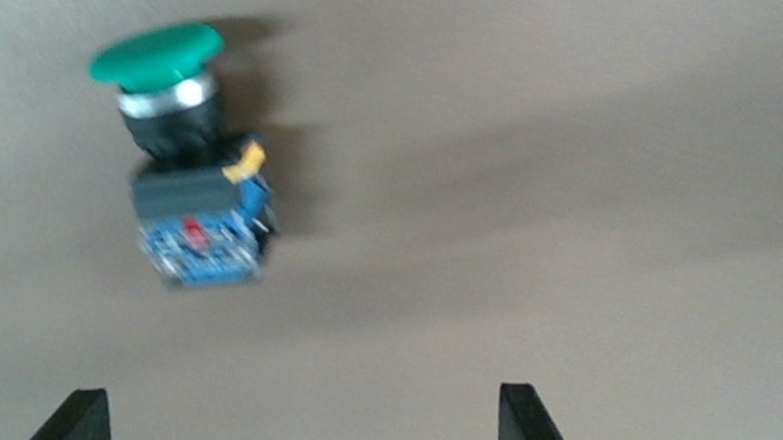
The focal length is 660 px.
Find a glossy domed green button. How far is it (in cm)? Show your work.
Position in the image: (145, 63)
Edge pixels: (94, 78), (222, 42)
Apparent size = √((222 − 94)² + (78 − 42)²) = 133 px
Actual size ≈ 3.8 cm
Distance from the camera = focal length × actual size ÷ apparent size = 660 × 3.8 ÷ 133 = 18.9 cm
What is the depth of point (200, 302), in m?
0.250
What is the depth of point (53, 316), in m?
0.263
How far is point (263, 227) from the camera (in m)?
0.219
